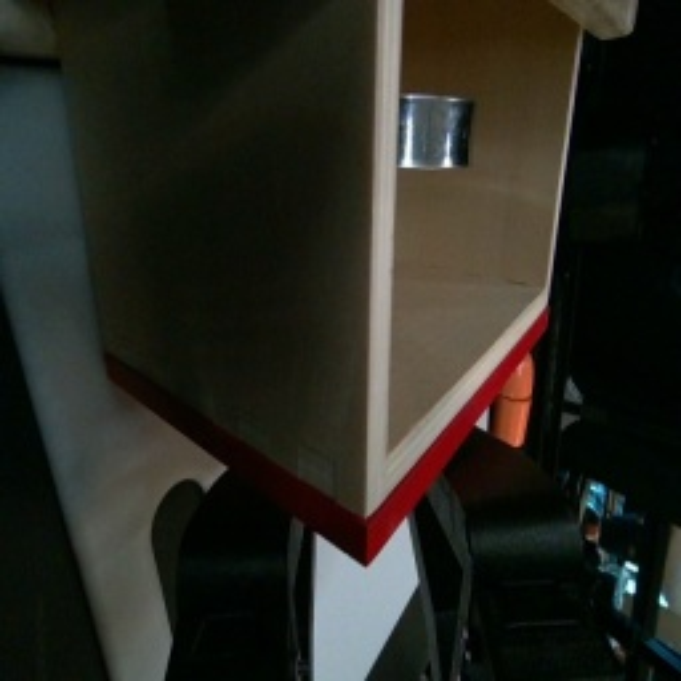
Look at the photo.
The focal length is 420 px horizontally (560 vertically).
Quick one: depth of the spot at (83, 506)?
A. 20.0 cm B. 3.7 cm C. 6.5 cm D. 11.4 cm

D

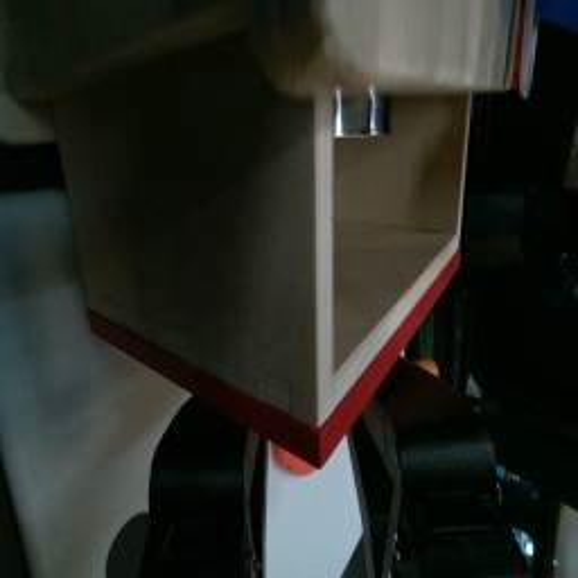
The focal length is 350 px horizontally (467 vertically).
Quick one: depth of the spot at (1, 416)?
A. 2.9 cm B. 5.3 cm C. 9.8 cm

C

